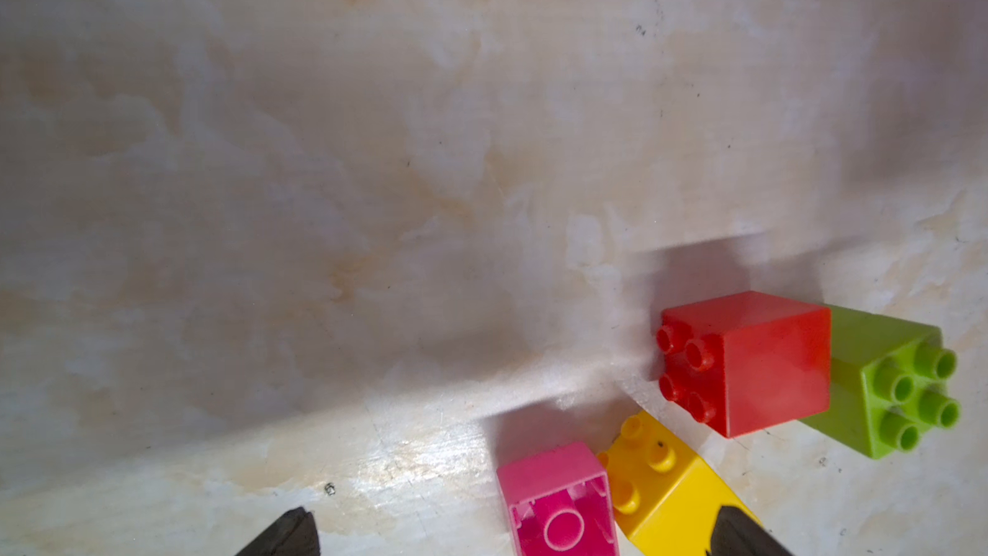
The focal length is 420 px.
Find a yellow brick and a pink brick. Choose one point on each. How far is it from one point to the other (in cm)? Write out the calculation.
Yellow brick: at (670, 494), depth ≈ 12.5 cm
Pink brick: at (554, 487), depth ≈ 12.5 cm
Offset across the image ≈ 3.5 cm
Depth offset = 12.5 − 12.5 = 0.0 cm
Distance = √(offset across the image² + depth offset²) = √(3.5² + 0.0²) = 3.5 cm
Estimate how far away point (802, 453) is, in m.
0.18
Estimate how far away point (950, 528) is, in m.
0.21
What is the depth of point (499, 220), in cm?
13.2
